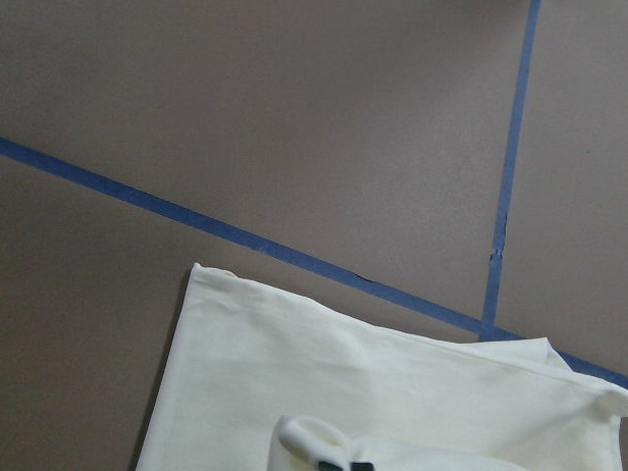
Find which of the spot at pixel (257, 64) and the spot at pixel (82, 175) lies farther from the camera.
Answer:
the spot at pixel (257, 64)
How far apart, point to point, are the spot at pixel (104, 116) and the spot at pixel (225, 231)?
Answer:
0.108 m
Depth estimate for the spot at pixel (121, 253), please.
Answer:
0.283 m
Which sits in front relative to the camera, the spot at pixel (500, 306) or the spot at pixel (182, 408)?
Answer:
the spot at pixel (182, 408)
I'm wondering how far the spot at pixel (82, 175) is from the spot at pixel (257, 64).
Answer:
0.145 m
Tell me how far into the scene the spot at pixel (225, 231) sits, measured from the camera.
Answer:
0.303 m
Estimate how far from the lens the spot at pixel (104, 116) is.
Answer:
0.304 m
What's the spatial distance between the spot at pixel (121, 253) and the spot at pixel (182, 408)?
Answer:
0.097 m
